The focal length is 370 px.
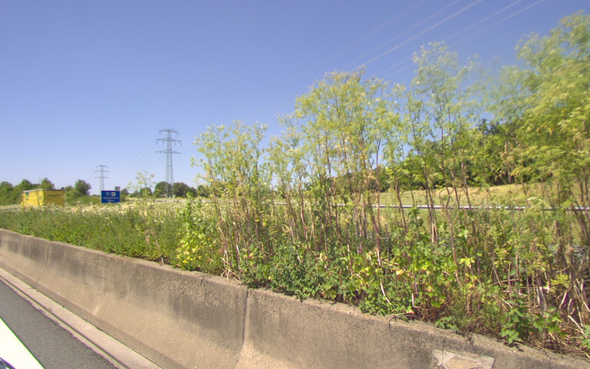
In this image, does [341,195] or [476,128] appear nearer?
[476,128]

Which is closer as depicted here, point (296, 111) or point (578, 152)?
point (578, 152)

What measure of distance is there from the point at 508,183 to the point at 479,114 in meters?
0.55

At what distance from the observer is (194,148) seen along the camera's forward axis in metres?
3.61

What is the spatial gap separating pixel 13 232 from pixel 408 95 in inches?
441

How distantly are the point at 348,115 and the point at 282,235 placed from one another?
1579mm

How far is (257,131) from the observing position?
4.01m

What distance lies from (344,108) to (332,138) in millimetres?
427

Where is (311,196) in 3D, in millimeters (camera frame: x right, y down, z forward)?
(146, 96, 3072)

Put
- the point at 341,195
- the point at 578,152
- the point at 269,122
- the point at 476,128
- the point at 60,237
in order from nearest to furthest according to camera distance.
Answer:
1. the point at 578,152
2. the point at 476,128
3. the point at 341,195
4. the point at 269,122
5. the point at 60,237

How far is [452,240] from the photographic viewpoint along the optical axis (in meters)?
3.34

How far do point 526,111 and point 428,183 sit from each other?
29.3 inches

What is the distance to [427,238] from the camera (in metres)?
3.31

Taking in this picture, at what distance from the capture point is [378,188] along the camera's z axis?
250cm

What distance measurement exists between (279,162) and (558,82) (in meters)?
2.19

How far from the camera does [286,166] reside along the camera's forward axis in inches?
134

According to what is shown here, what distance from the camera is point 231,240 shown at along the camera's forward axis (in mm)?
4436

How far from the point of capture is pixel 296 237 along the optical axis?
385 cm

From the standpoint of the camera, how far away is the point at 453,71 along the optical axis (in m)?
2.20

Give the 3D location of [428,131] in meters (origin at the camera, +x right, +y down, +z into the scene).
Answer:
(0.89, -0.34, 2.43)

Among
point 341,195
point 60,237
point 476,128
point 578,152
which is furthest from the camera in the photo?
point 60,237

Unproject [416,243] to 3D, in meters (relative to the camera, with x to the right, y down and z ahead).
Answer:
(1.17, 0.55, 3.47)

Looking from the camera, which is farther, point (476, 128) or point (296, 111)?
point (296, 111)
